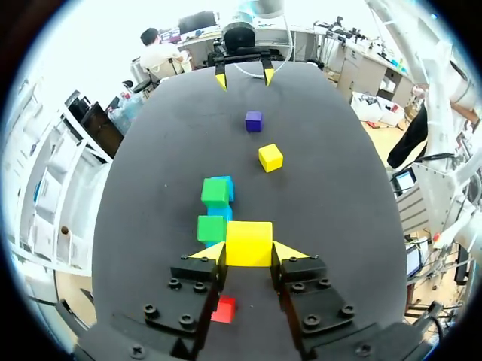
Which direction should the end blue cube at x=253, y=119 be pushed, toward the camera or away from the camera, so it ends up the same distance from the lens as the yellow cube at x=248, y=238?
toward the camera

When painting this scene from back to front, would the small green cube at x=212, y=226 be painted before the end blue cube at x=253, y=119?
no

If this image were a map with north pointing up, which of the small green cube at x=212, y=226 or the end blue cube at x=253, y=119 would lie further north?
the end blue cube

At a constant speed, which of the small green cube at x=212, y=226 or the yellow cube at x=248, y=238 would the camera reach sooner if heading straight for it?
the yellow cube

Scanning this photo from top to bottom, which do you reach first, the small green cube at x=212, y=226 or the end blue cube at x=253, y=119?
the end blue cube

